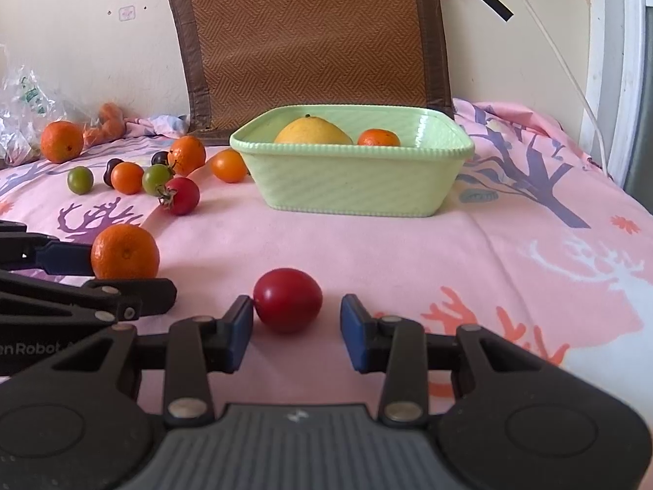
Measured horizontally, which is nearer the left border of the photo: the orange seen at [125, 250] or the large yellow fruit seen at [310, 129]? the orange
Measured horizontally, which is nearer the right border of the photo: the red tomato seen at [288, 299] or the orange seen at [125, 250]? the red tomato
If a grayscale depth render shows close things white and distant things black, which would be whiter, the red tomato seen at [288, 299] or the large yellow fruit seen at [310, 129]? the red tomato
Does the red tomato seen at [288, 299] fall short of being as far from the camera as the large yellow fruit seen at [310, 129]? yes
